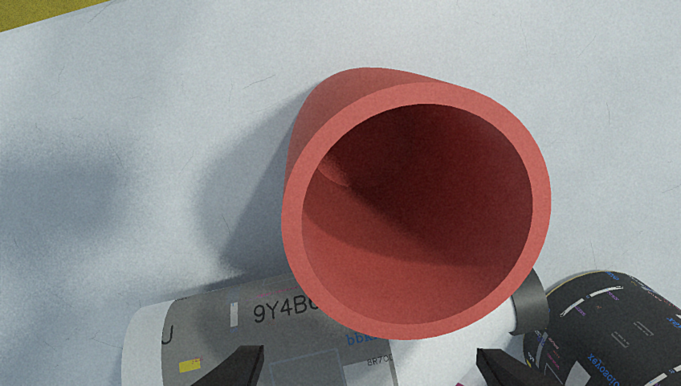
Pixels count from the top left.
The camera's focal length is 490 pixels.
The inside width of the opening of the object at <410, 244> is 5.5 cm.
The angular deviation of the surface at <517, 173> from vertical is 0 deg.
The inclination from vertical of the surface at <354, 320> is 90 deg.
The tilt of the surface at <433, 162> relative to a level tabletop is 87 deg.
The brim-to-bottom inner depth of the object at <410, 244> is 10.5 cm.
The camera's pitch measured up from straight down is 19 deg.
